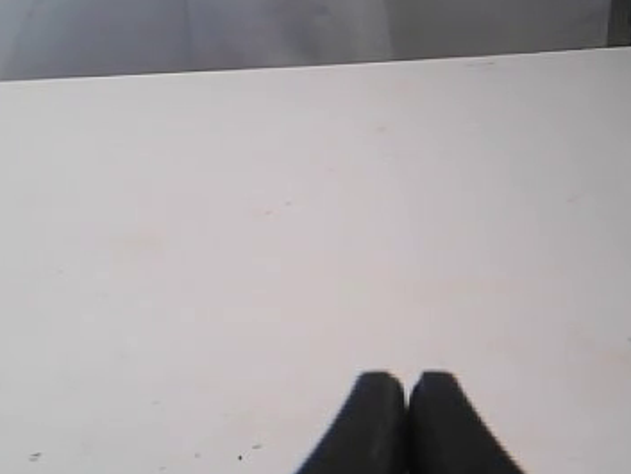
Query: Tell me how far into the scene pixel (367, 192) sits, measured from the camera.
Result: 524 millimetres
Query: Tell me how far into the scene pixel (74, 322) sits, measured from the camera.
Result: 443 millimetres
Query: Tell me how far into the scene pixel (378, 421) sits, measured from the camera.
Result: 100 millimetres
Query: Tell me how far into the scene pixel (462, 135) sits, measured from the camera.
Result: 576 millimetres
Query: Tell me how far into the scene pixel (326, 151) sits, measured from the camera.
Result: 570 millimetres
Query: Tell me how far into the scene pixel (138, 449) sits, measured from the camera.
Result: 369 millimetres
